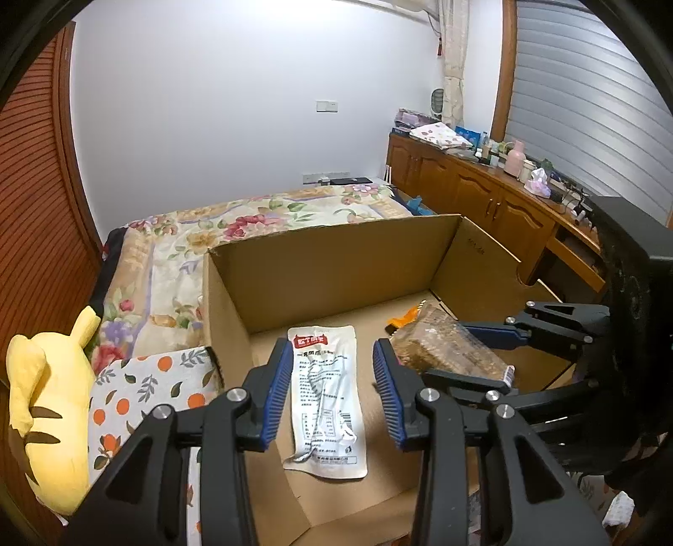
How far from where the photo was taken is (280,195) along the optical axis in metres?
1.231

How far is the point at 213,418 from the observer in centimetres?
6.3

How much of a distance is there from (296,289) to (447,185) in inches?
64.50

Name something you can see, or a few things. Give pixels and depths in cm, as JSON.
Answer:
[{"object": "white flat pouch", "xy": [325, 399], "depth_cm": 21.6}]

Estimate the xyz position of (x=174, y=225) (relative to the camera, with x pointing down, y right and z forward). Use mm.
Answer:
(-229, -688, 944)

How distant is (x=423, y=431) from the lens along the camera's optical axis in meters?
0.065

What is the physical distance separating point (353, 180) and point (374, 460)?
2.154 meters

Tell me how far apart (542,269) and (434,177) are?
3.186 ft

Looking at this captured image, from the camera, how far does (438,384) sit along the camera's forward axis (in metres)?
0.133

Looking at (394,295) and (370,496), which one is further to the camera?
(394,295)

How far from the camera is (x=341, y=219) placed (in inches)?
43.68

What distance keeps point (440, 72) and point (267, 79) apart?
1.470m

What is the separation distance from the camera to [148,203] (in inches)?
59.40

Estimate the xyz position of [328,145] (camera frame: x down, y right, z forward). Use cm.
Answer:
(-105.0, -5.0, 184.6)

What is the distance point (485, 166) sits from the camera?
133.3 centimetres

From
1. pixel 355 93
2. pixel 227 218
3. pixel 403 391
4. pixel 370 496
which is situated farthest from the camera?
pixel 355 93

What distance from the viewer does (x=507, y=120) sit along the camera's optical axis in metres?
1.287

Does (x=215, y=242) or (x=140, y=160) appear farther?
(x=140, y=160)
